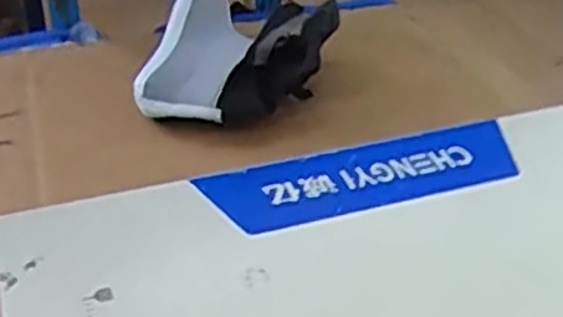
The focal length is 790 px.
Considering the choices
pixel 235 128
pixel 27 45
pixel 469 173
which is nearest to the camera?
pixel 469 173

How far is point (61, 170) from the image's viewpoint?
903 millimetres

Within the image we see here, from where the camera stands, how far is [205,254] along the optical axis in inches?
20.93

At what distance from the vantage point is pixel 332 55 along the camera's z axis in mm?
1011

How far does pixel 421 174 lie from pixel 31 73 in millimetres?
586

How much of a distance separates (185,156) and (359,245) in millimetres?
404

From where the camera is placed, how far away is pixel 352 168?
62.7 centimetres

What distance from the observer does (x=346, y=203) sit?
601 mm

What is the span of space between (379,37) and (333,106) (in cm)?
16.5

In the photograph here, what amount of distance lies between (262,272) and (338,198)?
3.80 inches

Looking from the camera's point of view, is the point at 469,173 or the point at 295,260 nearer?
the point at 295,260

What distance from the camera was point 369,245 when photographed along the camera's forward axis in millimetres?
569

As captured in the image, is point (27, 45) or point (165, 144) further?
point (27, 45)

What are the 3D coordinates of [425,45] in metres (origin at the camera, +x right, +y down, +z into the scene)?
(0.201, -0.158, 1.097)

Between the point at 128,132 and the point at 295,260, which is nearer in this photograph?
the point at 295,260

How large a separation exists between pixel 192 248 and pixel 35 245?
0.109m

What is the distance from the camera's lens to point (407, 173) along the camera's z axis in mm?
627

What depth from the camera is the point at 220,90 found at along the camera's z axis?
910mm

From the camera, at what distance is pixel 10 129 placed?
915 millimetres

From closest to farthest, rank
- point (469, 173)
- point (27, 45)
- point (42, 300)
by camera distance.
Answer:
point (42, 300), point (469, 173), point (27, 45)

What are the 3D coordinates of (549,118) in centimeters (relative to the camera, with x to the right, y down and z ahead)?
(22.8, -3.4, 66.6)

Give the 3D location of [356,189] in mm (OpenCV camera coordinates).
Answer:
(58, 24, 611)

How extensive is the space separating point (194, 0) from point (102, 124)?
206 millimetres
